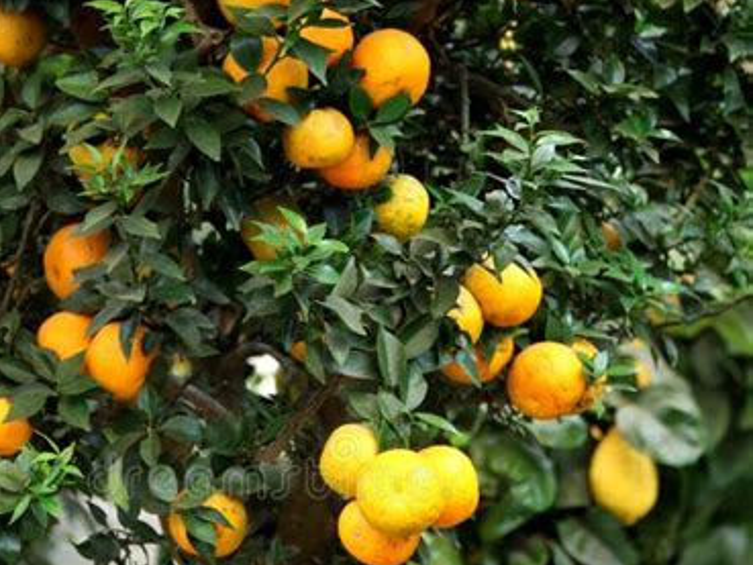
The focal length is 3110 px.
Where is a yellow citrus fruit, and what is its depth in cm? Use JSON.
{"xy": [623, 478], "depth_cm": 289.9}
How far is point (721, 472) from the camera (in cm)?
302.8
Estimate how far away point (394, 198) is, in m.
1.882
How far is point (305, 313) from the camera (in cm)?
178.3
